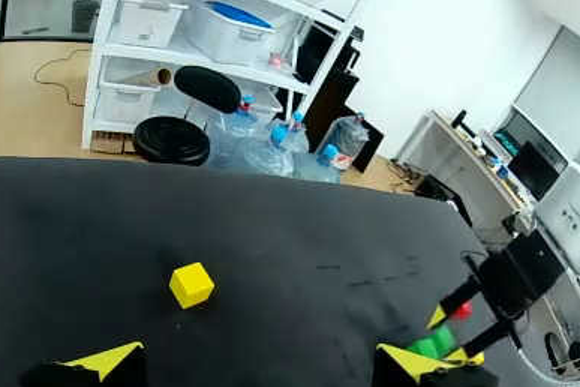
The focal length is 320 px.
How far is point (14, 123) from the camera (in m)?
1.321
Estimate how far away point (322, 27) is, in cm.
152.4
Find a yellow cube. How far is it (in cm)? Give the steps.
Location: (192, 285)
Opposite edges: (182, 267), (200, 302)
Size in pixels = sqrt((200 - 182)**2 + (302 - 267)**2) = 39 px
Actual size ~ 3.8 cm
Depth = focal length * actual size / size in pixels = 320 * 3.8 / 39 = 31.2 cm
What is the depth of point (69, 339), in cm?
23.0
